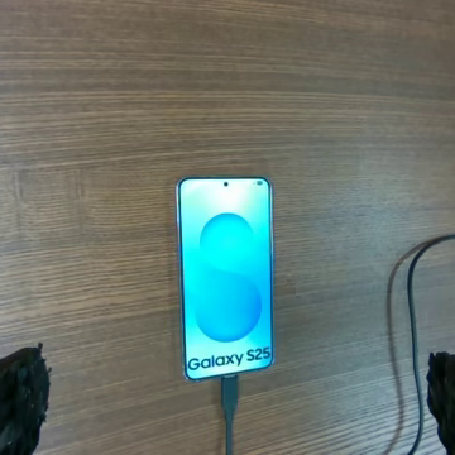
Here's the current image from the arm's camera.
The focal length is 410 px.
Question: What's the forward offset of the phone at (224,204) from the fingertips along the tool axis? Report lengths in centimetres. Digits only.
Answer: 20.2

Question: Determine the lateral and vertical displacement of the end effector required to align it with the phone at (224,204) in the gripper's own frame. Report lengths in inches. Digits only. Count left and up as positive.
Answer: [0.6, -1.6]

